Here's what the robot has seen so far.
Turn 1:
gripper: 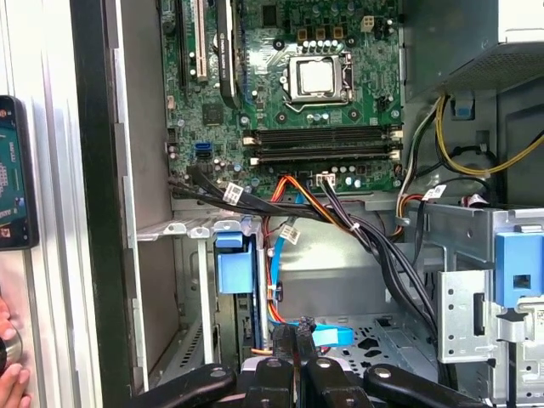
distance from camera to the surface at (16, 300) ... 15.1 in
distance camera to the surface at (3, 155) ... 14.1 in
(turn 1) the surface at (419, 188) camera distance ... 14.3 in
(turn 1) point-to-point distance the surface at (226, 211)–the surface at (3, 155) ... 9.7 in
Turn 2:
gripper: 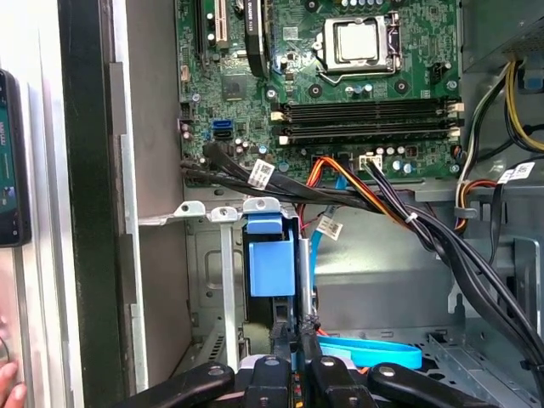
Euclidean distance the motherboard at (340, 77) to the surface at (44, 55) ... 11.0 in
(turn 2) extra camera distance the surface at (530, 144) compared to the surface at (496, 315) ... 2.7 in
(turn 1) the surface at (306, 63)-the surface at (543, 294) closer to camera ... the surface at (543, 294)
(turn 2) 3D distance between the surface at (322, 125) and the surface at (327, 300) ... 6.3 in
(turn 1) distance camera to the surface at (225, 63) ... 11.0 in
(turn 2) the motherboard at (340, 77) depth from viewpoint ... 11.5 in
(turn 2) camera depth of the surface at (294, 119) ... 11.3 in
